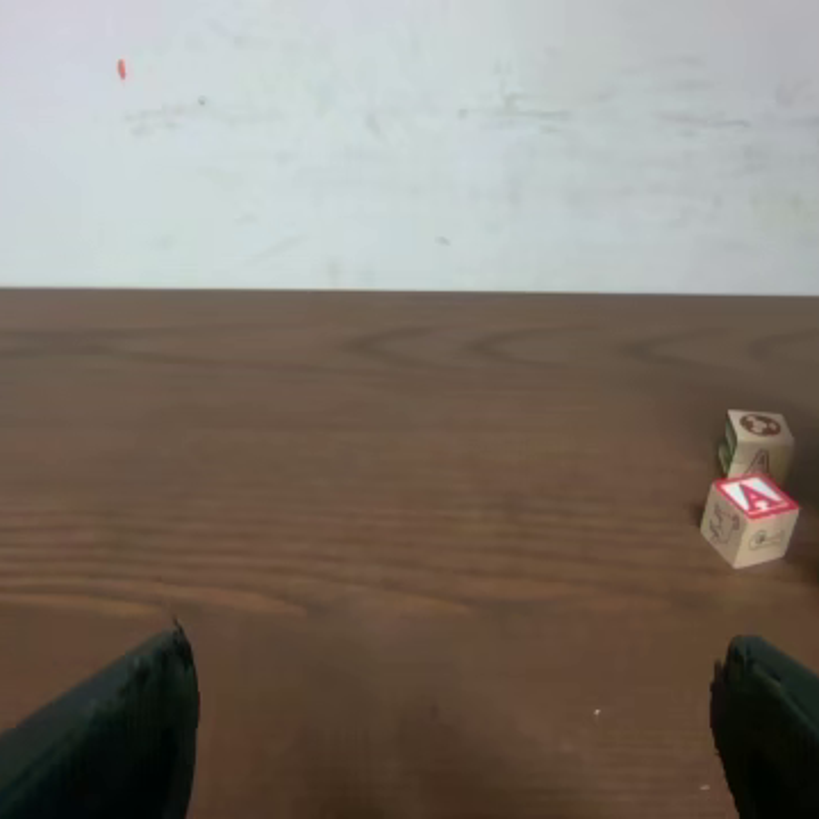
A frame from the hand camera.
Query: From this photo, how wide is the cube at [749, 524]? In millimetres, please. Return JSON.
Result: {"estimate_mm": 46}
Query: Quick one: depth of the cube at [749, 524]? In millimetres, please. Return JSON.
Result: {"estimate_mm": 329}
